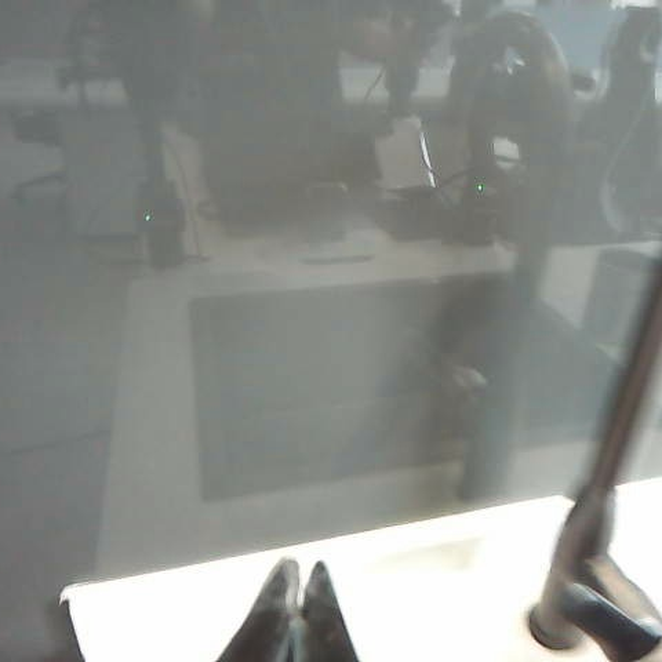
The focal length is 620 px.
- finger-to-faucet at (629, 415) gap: 11.1 inches
